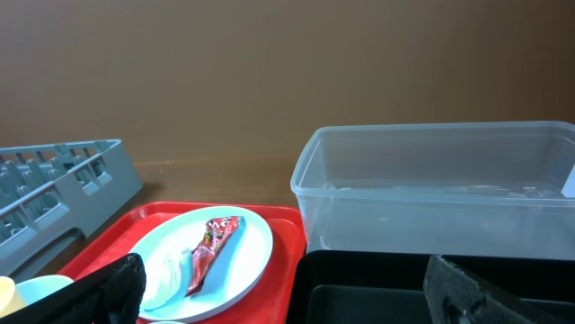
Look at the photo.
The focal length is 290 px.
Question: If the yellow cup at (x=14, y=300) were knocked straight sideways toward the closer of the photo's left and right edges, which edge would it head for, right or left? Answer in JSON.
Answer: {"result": "left"}

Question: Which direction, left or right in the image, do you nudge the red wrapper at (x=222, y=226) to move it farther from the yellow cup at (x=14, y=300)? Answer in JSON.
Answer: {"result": "right"}

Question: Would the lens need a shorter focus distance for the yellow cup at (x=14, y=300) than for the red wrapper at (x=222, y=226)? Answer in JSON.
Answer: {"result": "yes"}

